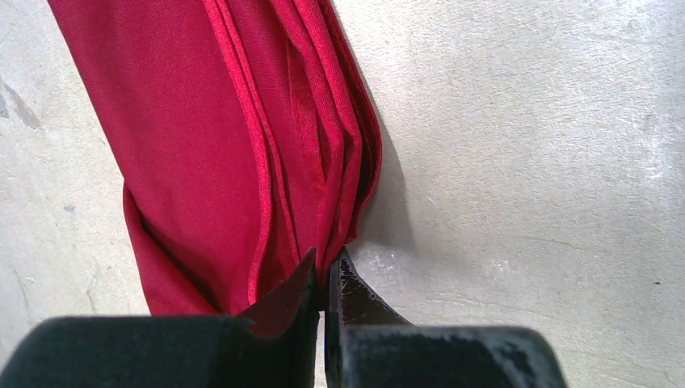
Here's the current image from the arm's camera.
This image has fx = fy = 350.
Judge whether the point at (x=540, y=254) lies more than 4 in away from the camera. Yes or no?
yes
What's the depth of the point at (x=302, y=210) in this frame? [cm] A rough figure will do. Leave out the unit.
16
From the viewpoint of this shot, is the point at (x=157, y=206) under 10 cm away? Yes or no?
no
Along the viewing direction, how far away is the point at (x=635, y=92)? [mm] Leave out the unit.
113
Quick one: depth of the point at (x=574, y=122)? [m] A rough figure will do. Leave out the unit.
0.12
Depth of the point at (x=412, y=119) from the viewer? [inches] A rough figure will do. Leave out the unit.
5
